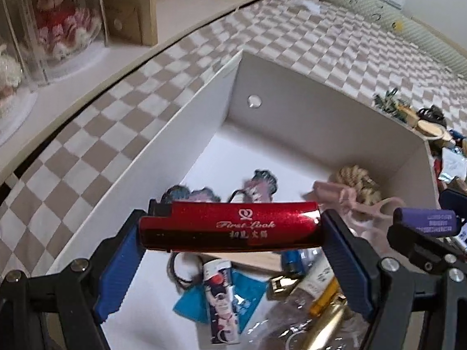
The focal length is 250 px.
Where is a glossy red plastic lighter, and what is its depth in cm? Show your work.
Location: (201, 227)
Endpoints: (230, 202), (230, 251)
Size in pixels = 251 - 202 = 49 px
Physical size ≈ 2.1 cm
Depth = focal length × physical size / size in pixels = 250 × 2.1 / 49 = 10.7 cm
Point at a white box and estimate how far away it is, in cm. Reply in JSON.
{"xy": [306, 130], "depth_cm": 32.5}
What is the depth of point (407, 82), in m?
0.609
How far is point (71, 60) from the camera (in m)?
0.357
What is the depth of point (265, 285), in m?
0.221
